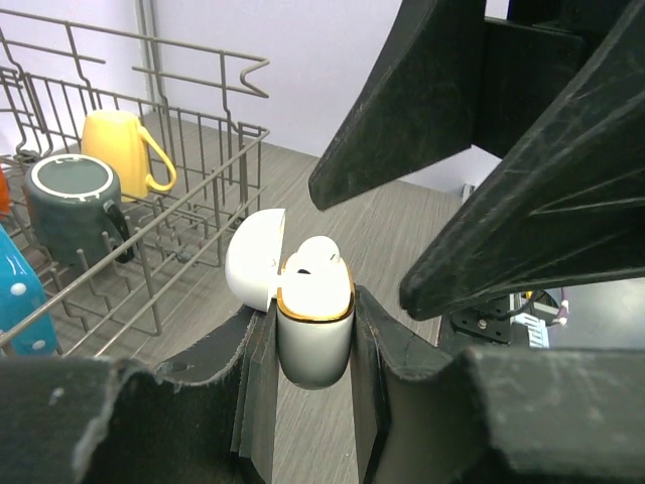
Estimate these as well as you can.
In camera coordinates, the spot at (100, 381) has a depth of three centimetres.
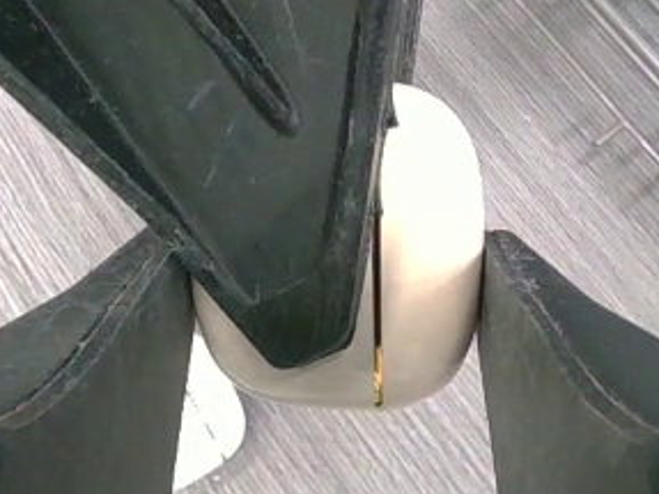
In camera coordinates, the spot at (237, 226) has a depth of twelve centimetres.
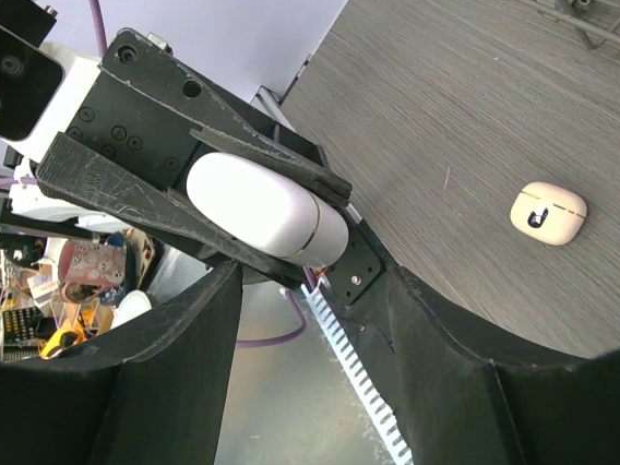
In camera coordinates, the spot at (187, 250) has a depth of twenty centimetres.
